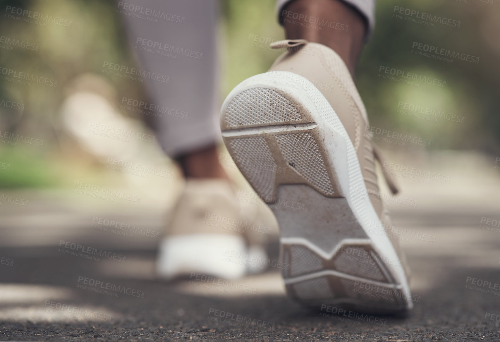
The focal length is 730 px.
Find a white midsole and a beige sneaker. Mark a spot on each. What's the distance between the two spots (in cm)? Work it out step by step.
White midsole: pixel (339, 161), depth ≈ 57.4 cm
Beige sneaker: pixel (318, 180), depth ≈ 57.6 cm
Difference in the image plane ≈ 2.2 cm
Depth difference = 57.6 - 57.4 = 0.2 cm
Total distance = √(difference in the image plane² + depth difference²) = √(2.2² + 0.2²) = 2.2 cm
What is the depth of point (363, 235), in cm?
58.5
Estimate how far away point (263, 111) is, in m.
0.563
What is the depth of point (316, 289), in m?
0.616
